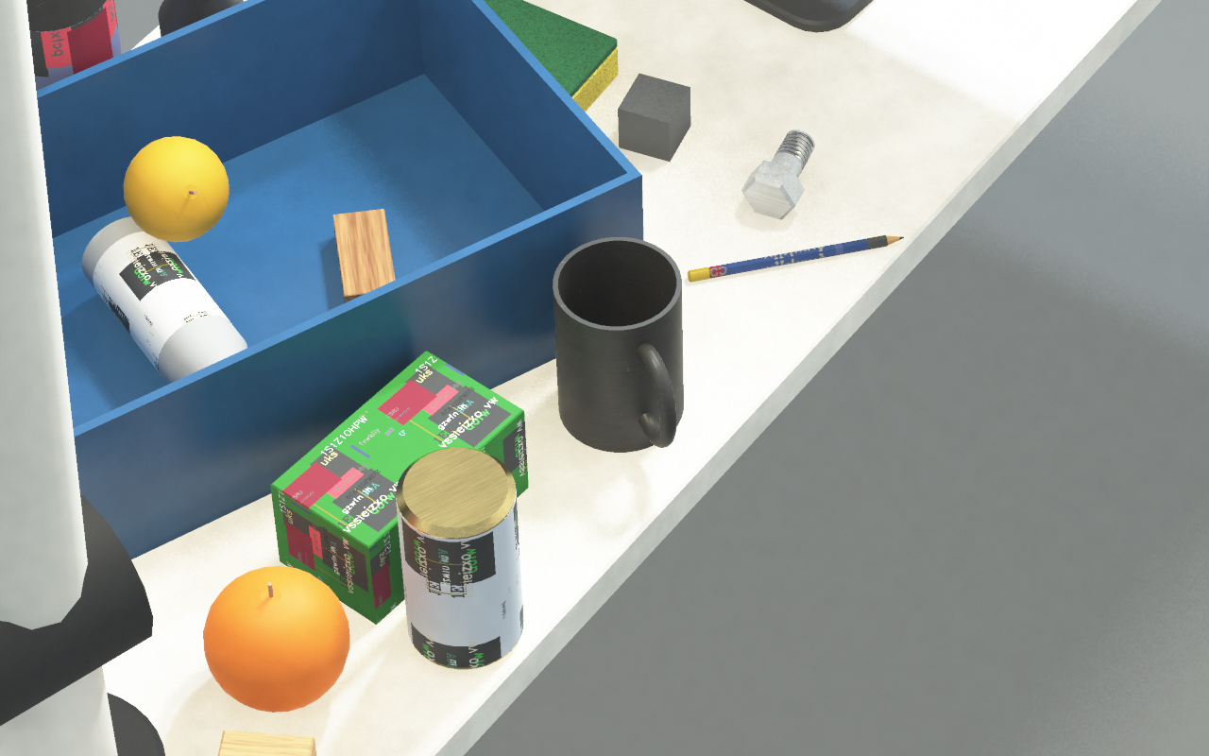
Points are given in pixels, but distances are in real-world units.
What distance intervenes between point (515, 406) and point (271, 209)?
0.931ft

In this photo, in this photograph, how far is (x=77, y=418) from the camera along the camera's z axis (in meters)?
2.62

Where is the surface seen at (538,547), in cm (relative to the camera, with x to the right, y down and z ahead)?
(-3.8, 9.8, 255.0)

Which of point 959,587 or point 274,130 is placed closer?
point 274,130

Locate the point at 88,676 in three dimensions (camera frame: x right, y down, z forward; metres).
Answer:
(-0.271, 0.156, 2.320)

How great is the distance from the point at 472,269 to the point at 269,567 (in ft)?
0.73

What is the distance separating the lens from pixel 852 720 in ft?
11.39

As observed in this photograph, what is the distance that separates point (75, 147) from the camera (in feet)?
8.81

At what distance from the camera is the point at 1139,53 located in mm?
3975

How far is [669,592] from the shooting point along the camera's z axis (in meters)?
3.56

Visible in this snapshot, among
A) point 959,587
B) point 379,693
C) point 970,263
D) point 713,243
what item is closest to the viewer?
point 379,693

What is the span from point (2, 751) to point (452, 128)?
60.4 cm

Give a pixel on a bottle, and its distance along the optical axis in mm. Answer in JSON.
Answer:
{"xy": [159, 300], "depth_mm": 2616}

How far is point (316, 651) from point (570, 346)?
24.9cm

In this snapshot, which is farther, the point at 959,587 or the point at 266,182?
the point at 959,587

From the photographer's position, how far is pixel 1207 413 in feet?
12.07

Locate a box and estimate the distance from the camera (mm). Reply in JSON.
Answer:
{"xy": [366, 469], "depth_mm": 2502}

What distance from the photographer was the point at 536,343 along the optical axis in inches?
103.55

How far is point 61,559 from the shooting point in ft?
7.33
